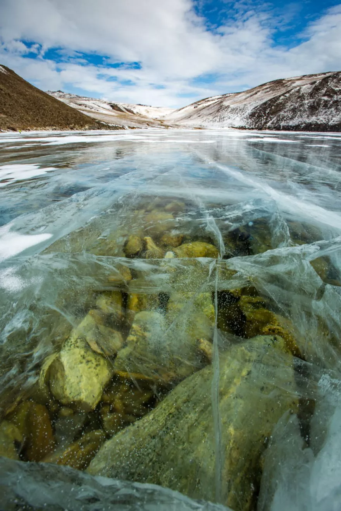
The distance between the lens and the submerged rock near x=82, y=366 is 92.5 cm.
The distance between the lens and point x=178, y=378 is 92.4 cm.
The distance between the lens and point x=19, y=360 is 93.0 cm.
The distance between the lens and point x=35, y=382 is 91.6 cm.
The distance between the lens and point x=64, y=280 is 102.7 cm.
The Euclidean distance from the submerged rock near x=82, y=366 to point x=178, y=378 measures 34.4 cm.
